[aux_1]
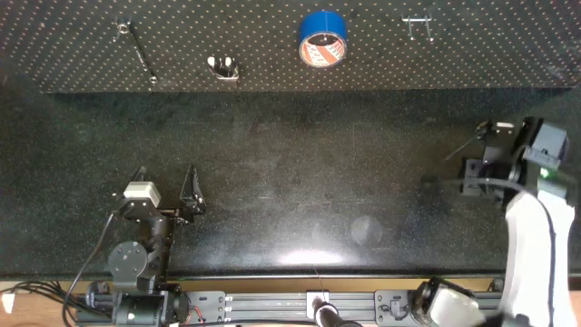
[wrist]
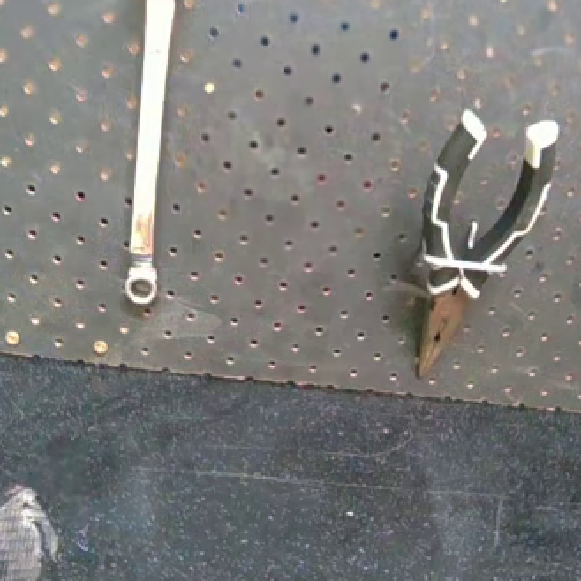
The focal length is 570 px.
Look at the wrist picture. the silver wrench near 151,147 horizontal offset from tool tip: 9.9 cm to the left
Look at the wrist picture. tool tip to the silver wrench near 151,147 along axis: 24.4 cm
